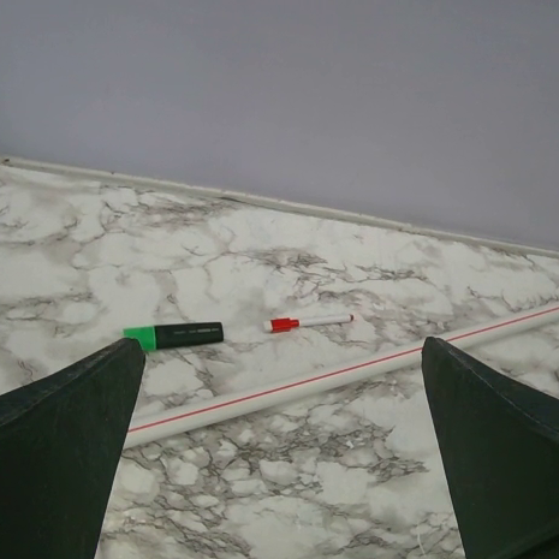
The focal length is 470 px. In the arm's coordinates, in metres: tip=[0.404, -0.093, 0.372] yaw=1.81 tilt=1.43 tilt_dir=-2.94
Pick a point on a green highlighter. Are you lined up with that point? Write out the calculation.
Green highlighter: at (172, 334)
Going straight down, the gripper lands at: (204, 502)
Error right in the picture ≈ -0.052 m
Error up in the picture ≈ 0.161 m
Picture right, in the arm's axes = (cos(yaw), sin(yaw)) = (cos(1.81), sin(1.81)) = (-0.237, 0.972)
Picture up, in the arm's axes = (-sin(yaw), cos(yaw)) = (-0.972, -0.237)
Move = error right × picture right + error up × picture up = -0.052 × (-0.237, 0.972) + 0.161 × (-0.972, -0.237) = (-0.144, -0.089) m
Goal = tip + move = (0.404, -0.093) + (-0.144, -0.089) = (0.260, -0.182) m
Length of the move = √((-0.144)² + (-0.089)²) = 0.169 m
Lined up (within 0.02 m)? 0.169 ≥ 0.02, so no
